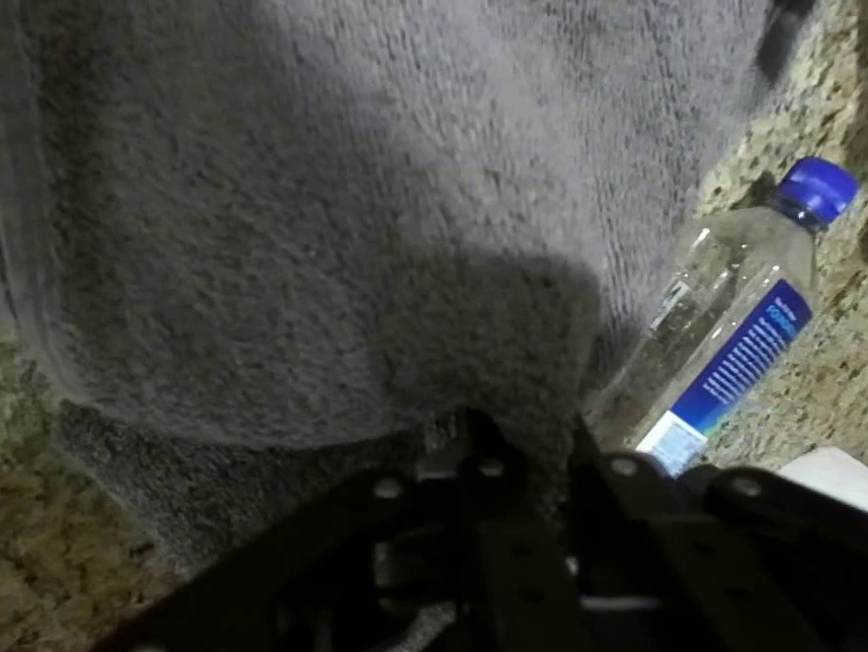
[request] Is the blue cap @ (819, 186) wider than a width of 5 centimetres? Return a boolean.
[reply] False
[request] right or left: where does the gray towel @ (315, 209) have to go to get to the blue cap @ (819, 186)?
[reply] right
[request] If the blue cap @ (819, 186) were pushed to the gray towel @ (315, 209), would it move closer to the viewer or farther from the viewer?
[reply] closer
